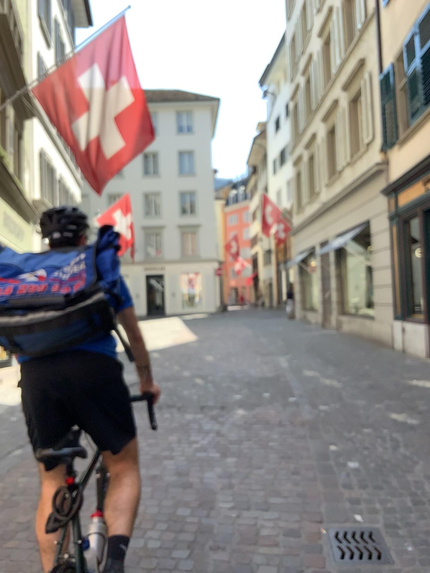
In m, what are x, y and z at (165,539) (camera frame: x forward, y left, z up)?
(2.81, 0.29, -1.48)

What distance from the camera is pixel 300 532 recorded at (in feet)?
9.41

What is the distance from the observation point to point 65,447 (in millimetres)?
1622

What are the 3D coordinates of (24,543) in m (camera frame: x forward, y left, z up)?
(2.83, 1.12, -1.52)

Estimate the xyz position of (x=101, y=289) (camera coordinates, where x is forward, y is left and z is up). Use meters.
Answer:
(1.75, 0.42, -0.01)

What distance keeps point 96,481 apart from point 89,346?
1.49ft

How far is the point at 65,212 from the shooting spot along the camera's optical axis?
219cm

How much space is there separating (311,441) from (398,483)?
1016 millimetres

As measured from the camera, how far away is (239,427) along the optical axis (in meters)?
4.84

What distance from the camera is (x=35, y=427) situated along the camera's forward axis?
1711 millimetres

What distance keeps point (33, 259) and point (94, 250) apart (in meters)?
0.28

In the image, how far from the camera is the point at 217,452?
4184mm

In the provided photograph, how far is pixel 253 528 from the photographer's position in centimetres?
292

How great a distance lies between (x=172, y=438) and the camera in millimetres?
4562

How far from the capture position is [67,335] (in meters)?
1.62

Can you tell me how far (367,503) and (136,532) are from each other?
59.5 inches
